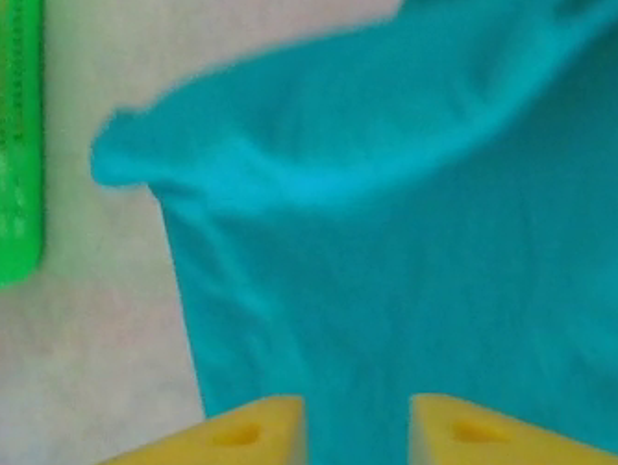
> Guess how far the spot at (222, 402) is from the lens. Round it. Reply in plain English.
The camera is 0.30 m from the spot at (222, 402).
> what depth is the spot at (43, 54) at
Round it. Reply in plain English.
0.51 m or so.
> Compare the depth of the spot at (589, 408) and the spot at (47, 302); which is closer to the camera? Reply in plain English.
Going with the spot at (589, 408).
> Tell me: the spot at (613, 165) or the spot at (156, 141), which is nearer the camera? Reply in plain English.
The spot at (613, 165).
